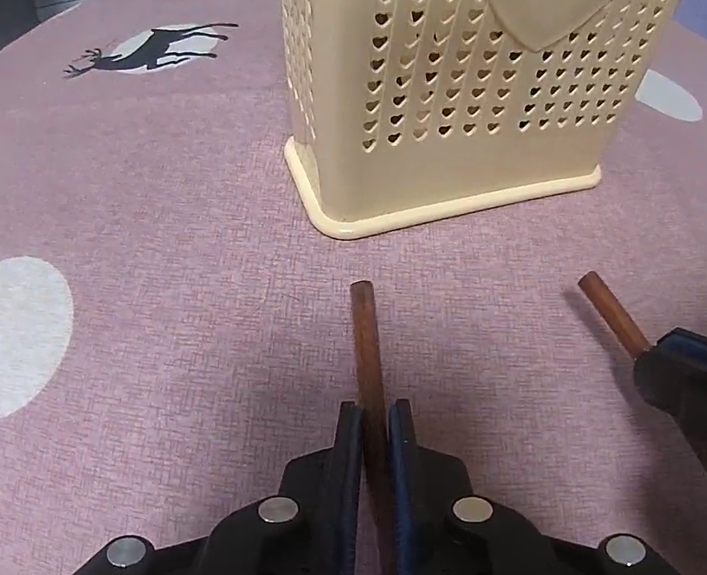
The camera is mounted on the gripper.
**Question:** Farther one, the brown wooden chopstick @ (365, 345) or point (271, 574)?
**Answer:** The brown wooden chopstick @ (365, 345)

**Question:** Let me check the distance from the round table @ (132, 232) to the cream perforated utensil holder @ (486, 17). (Unit: centimeters)
**Answer:** Approximately 14.2 centimeters

**Question:** Depth estimate for the cream perforated utensil holder @ (486, 17), please. (Unit: centimeters)
**Answer:** Approximately 11.5 centimeters

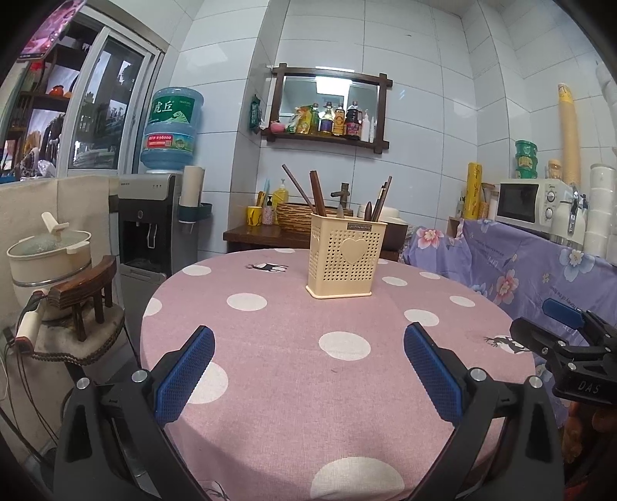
**Question:** Farther one, point (430, 411) or the cream perforated utensil holder @ (345, 262)?
**Answer:** The cream perforated utensil holder @ (345, 262)

**Question:** Let me check the distance from the round pink polka-dot table @ (293, 370) to the cream perforated utensil holder @ (345, 262). (Unit: centimeters)
**Answer:** Approximately 24.5 centimeters

**Question:** Depth estimate for point (368, 144), please. (Unit: centimeters)
**Answer:** Approximately 124.2 centimeters

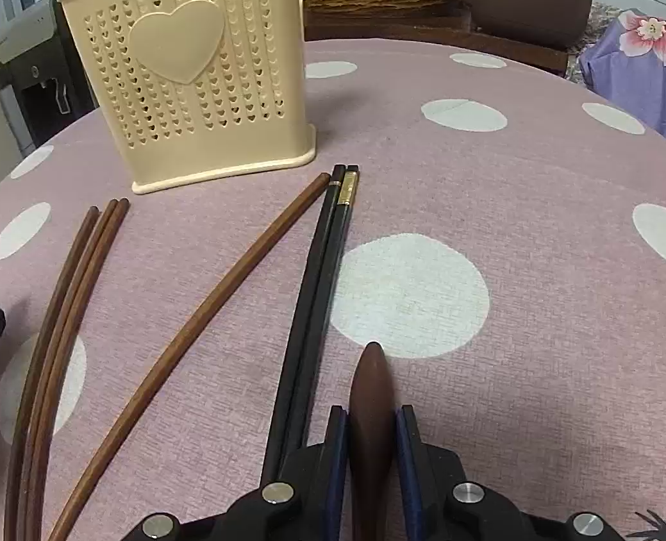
**Question:** Farther one, point (458, 120) or point (600, 386)?
**Answer:** Point (458, 120)

**Question:** Let me check the distance from the wooden-handled spoon @ (370, 450) to point (383, 522). (Unit: centimeters)
**Answer:** Approximately 2.3 centimeters

**Question:** Depth estimate for the wooden-handled spoon @ (370, 450), please. (Unit: centimeters)
**Answer:** Approximately 11.0 centimeters

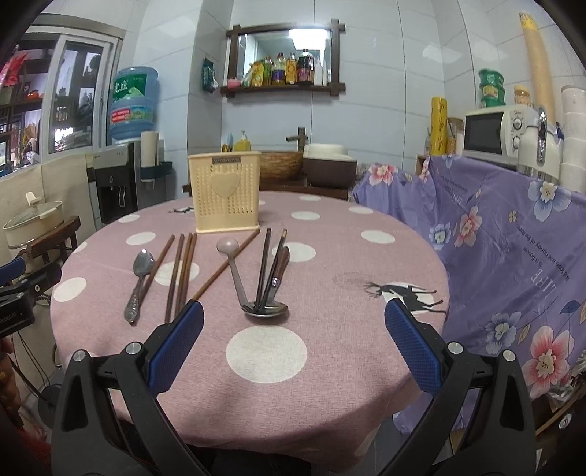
**Question:** Farther one, the wooden-handled spoon @ (280, 266) or point (213, 310)?
**Answer:** The wooden-handled spoon @ (280, 266)

**Question:** Let me check the distance from the plain steel spoon @ (141, 274) to the wooden-handled spoon @ (280, 266). (Unit: centimeters)
**Answer:** Approximately 20.6 centimeters

**Question:** Depth estimate for the plain steel spoon @ (141, 274), please. (Unit: centimeters)
**Answer:** Approximately 26.9 centimeters

